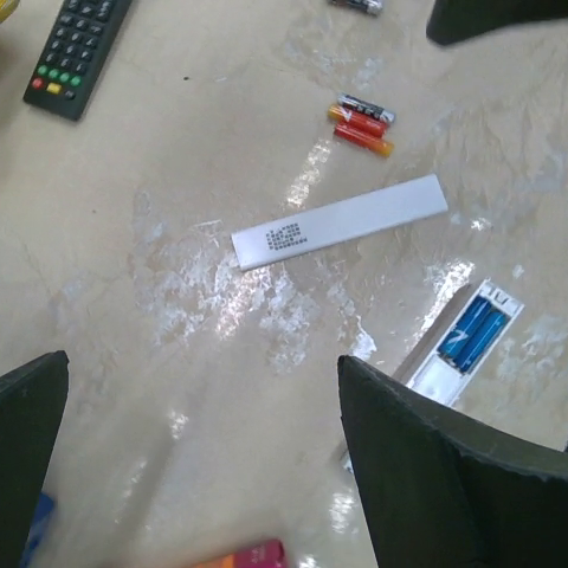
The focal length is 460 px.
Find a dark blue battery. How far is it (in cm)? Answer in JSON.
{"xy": [475, 314], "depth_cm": 28.8}
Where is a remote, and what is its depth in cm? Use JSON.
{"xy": [85, 28], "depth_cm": 35.2}
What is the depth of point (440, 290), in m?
0.314
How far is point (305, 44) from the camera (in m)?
0.351
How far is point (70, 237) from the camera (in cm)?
34.8
